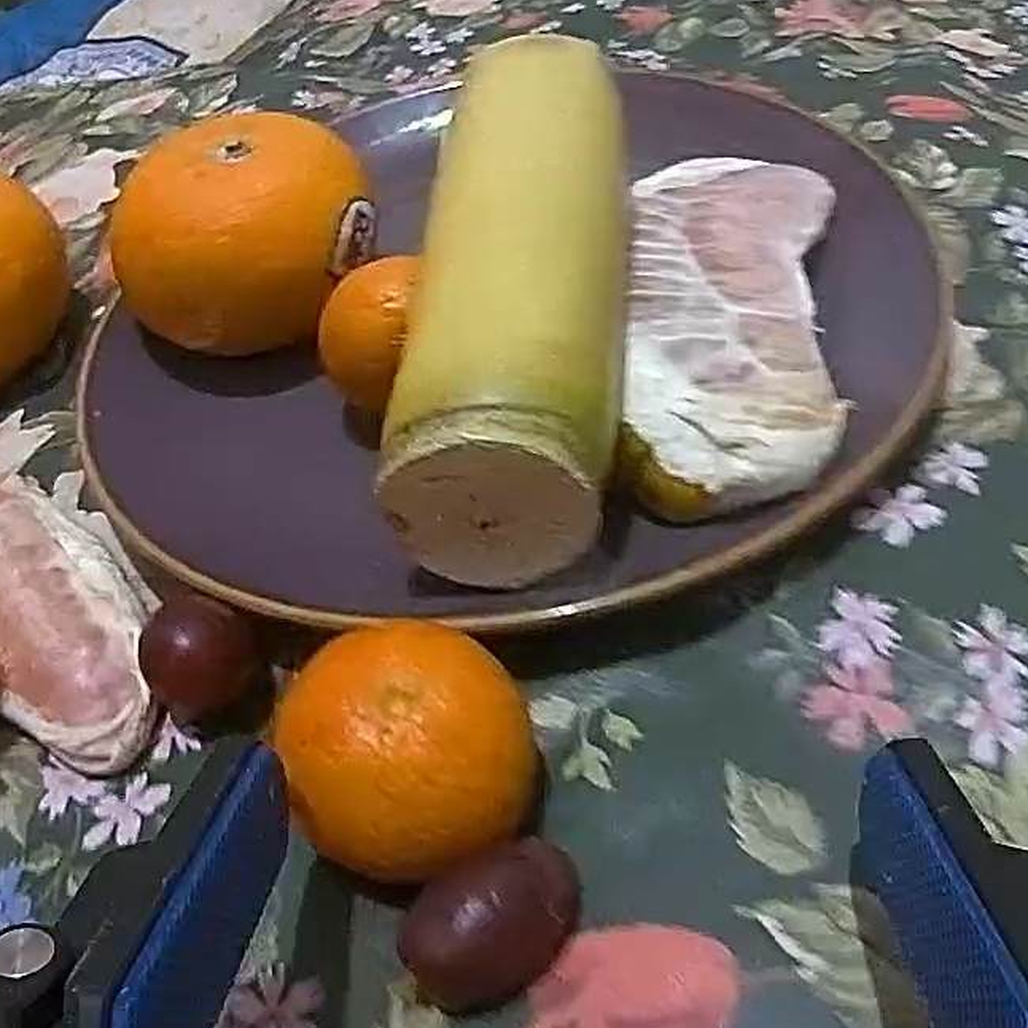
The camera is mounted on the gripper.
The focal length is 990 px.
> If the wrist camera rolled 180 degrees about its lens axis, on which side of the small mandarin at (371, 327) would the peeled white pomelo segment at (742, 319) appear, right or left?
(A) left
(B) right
(A)
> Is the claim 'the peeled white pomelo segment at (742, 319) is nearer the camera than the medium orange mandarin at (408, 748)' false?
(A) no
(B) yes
(B)
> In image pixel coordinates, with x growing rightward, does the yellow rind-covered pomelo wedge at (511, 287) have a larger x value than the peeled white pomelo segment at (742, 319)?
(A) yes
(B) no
(B)
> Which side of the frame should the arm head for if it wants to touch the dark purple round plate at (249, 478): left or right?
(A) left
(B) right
(A)
